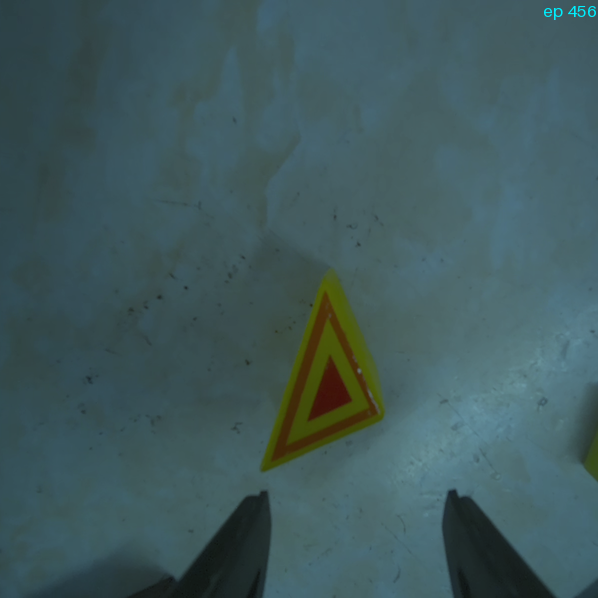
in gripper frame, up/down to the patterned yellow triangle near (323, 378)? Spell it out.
Four centimetres up
